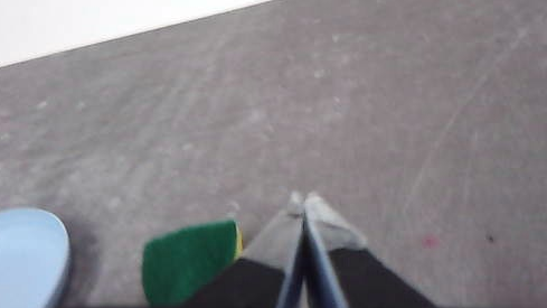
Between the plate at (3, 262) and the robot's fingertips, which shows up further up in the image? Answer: the robot's fingertips
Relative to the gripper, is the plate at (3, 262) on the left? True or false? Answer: true
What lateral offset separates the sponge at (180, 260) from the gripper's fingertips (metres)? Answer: left: 0.080 m
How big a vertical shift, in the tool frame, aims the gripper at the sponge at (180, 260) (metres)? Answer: down: 0.133 m
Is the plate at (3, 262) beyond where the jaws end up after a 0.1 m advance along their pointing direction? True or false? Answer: true
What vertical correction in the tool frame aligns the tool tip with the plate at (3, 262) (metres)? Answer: down: 0.199 m
